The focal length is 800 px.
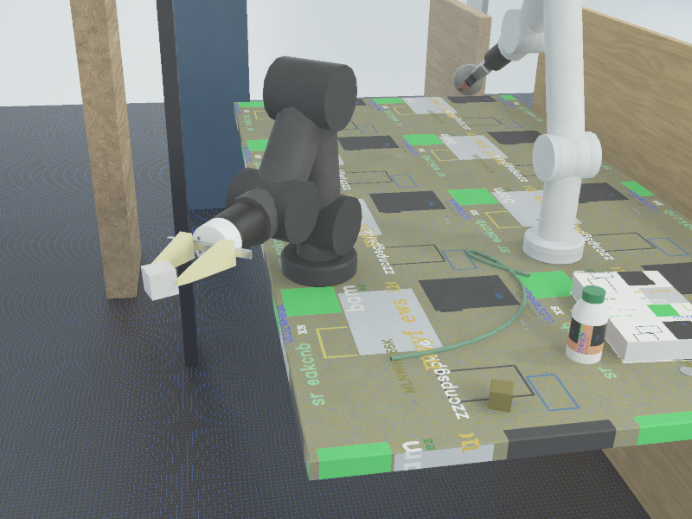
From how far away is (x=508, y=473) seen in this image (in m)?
2.07

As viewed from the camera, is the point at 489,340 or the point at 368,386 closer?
the point at 368,386

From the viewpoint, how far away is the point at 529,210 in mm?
1600

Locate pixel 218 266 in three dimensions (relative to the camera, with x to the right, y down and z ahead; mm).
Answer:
(-164, 9, 1022)

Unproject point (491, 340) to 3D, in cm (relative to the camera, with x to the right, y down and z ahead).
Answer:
(21.0, 11.7, 114.9)

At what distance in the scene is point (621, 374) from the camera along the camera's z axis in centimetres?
107.8

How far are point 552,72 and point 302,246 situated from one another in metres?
0.50

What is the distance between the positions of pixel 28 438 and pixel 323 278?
1.29 metres

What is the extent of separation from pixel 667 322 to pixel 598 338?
0.426 ft

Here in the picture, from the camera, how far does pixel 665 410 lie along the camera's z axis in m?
1.01

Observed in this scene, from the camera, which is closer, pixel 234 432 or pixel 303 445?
pixel 303 445

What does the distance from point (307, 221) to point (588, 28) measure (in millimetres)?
1268

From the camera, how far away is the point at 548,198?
1.36m

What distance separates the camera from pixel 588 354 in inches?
42.96

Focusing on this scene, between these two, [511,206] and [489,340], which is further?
[511,206]

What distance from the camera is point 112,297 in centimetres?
286.3

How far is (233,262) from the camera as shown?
104.3cm

